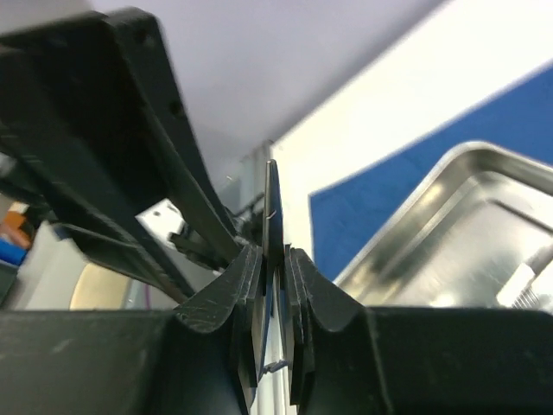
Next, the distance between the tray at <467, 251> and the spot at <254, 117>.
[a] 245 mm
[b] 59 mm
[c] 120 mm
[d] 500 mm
d
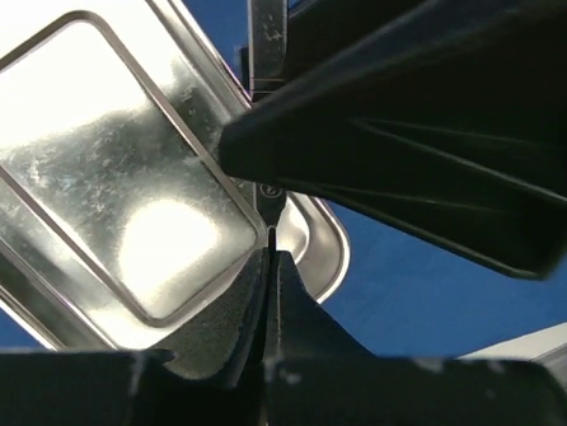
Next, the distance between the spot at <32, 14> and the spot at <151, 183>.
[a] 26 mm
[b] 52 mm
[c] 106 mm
c
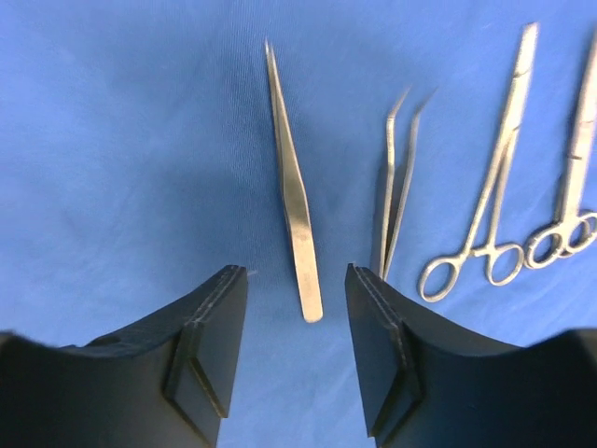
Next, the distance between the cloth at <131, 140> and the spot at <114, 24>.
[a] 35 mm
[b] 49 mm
a
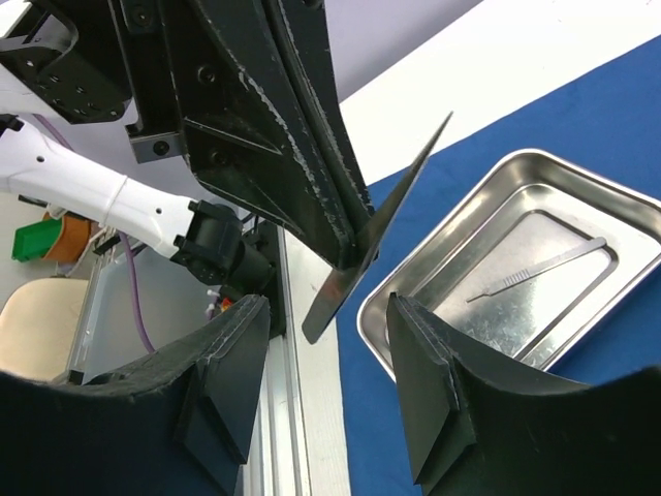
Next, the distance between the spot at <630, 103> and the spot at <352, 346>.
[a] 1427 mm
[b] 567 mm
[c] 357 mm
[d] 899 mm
c
